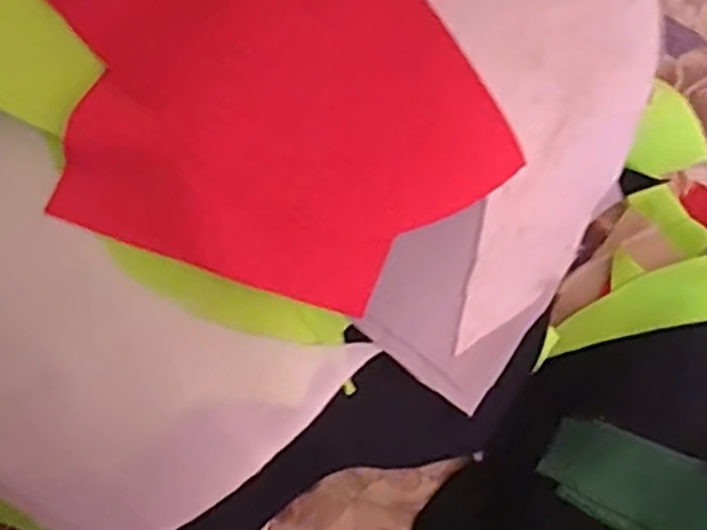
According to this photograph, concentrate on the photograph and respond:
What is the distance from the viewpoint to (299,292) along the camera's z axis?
23.1 cm

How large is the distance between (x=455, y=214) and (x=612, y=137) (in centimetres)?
6.9

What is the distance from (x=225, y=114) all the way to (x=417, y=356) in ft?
0.336

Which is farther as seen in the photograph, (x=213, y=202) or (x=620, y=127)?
(x=620, y=127)

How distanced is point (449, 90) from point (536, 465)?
0.305 meters

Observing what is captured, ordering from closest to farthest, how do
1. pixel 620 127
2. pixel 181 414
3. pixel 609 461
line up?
1. pixel 181 414
2. pixel 620 127
3. pixel 609 461

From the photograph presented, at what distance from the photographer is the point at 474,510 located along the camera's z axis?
478mm

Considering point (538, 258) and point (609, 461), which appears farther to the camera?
point (609, 461)

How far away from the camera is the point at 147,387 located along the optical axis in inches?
8.97

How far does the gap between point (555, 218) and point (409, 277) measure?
0.209 ft

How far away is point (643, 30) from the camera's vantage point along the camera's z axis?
9.80 inches

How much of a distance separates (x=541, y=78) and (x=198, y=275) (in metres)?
0.124

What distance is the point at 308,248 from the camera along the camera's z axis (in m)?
0.233

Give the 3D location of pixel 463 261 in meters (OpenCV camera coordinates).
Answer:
(0.035, -0.001, 0.246)

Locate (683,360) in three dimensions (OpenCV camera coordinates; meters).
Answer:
(0.204, 0.058, 0.488)

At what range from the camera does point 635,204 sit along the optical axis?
55.9 cm

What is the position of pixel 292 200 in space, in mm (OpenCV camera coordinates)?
(-19, -20, 233)

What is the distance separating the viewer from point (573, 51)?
0.242 meters

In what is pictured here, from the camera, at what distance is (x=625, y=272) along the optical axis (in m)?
0.519

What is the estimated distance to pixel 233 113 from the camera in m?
0.232

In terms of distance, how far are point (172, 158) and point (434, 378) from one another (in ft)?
0.402

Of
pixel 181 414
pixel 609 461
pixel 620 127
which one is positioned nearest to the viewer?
pixel 181 414

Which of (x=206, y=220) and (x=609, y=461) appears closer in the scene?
(x=206, y=220)
